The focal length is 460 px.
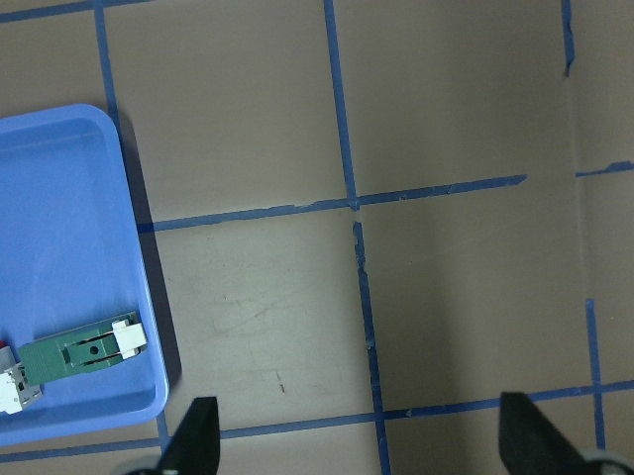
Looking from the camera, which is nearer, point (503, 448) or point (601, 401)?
point (503, 448)

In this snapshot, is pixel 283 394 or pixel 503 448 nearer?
pixel 503 448

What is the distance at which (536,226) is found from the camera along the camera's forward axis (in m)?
0.490

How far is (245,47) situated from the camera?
0.478m

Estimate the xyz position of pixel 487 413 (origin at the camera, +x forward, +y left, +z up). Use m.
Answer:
(0.507, -0.186, -0.192)

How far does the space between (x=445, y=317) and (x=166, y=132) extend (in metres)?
0.358

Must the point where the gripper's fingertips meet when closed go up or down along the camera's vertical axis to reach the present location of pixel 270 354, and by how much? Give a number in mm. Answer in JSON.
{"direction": "down", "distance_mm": 69}

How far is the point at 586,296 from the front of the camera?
496 millimetres

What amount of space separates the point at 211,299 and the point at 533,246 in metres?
0.351

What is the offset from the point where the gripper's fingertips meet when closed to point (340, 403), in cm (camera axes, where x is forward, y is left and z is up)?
(34.7, -1.0, -12.4)

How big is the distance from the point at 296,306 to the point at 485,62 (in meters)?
0.325

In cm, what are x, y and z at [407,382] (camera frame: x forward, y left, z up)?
(50.5, -9.7, -15.7)

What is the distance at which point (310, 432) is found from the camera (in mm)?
511

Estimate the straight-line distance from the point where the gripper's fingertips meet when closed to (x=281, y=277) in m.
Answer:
0.341

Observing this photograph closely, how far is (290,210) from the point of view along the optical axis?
0.491 m

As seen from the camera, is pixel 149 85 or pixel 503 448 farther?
pixel 149 85

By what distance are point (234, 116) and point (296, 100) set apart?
0.222 feet

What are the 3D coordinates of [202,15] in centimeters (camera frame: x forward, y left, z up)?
(47.5, 12.1, 23.2)

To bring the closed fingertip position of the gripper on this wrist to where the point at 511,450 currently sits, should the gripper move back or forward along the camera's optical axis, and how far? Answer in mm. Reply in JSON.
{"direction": "back", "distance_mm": 25}

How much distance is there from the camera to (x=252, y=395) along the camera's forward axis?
1.665ft

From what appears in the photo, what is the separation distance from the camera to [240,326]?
50.2 cm

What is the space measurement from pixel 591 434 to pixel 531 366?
0.105 m

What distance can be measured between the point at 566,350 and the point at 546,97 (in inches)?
10.76

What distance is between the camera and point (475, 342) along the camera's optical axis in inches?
19.72

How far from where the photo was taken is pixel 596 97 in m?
0.480
